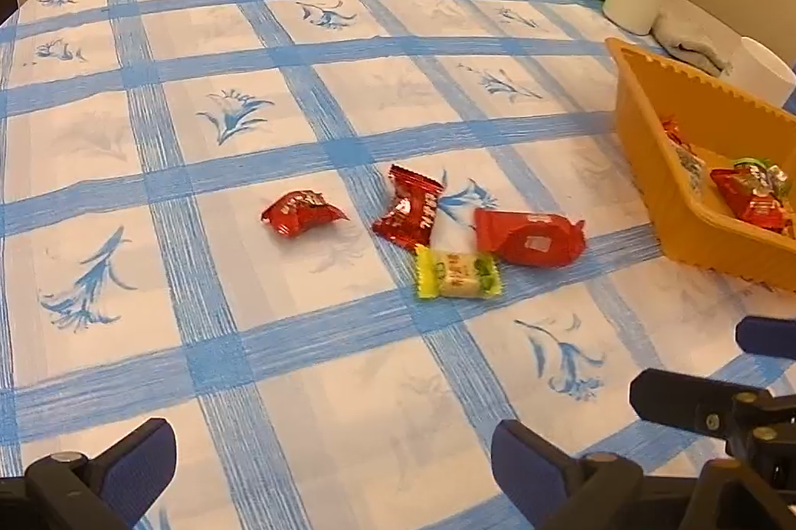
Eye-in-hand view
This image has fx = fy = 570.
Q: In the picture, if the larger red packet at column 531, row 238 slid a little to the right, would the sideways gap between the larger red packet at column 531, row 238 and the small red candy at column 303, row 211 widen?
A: Yes.
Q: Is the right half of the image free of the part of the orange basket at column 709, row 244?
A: No.
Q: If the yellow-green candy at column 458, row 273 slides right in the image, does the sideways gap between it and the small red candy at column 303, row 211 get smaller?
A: No.
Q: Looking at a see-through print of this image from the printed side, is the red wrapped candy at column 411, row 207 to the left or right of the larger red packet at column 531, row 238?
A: Left.
